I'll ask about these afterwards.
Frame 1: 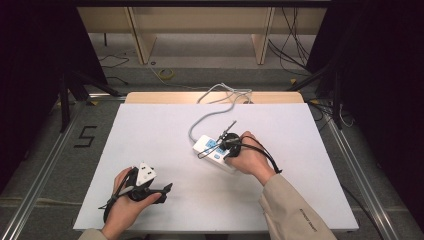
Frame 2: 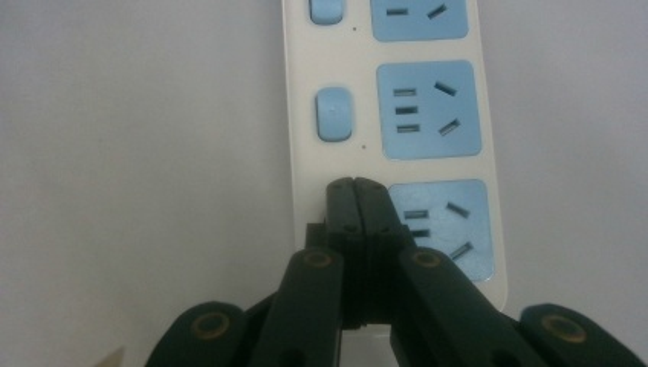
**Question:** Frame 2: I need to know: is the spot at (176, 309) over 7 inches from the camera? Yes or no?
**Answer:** No

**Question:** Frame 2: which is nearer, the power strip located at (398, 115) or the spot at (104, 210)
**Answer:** power strip located at (398, 115)

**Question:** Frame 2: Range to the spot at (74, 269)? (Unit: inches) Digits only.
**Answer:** 5.2

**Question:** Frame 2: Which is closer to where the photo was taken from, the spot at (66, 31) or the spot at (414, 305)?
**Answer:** spot at (414, 305)

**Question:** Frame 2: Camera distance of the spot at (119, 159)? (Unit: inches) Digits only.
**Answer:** 5.4

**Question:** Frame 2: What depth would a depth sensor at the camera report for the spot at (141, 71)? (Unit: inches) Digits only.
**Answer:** 5.5

